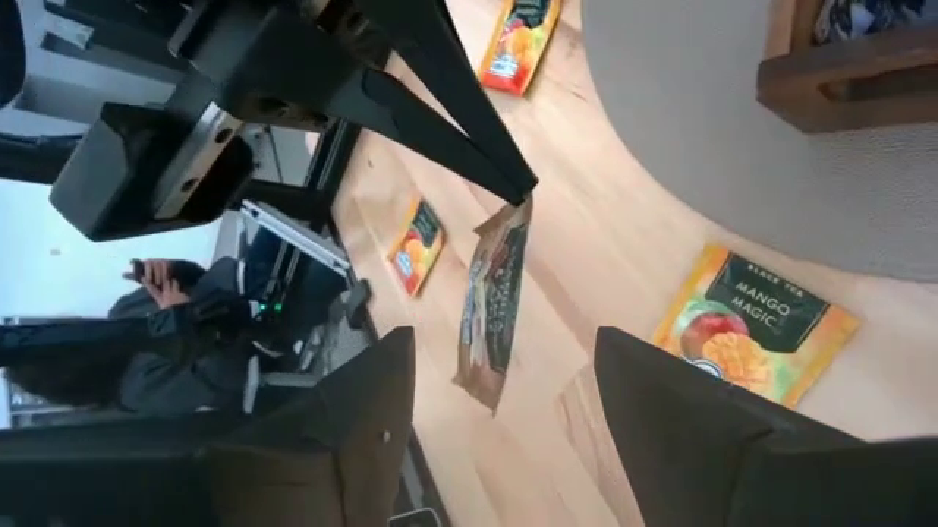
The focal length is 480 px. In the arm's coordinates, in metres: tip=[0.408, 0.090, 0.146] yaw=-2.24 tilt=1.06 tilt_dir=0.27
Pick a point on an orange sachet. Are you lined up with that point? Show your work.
Orange sachet: at (755, 330)
Spot straight below the gripper: (792, 349)
Error right in the picture ≈ -0.012 m
Error up in the picture ≈ 0.009 m
Picture right, in the arm's axes = (cos(yaw), sin(yaw)) = (cos(-2.24), sin(-2.24)) = (-0.620, -0.784)
Picture up, in the arm's axes = (-sin(yaw), cos(yaw)) = (0.784, -0.620)
Move = error right × picture right + error up × picture up = -0.012 × (-0.620, -0.784) + 0.009 × (0.784, -0.620) = (0.014, 0.004) m
Target = tip + move = (0.408, 0.090) + (0.014, 0.004) = (0.422, 0.094) m
Length of the move = √(0.014² + 0.004²) = 0.015 m
Lined up (within 0.02 m)? 0.015 < 0.02, so yes
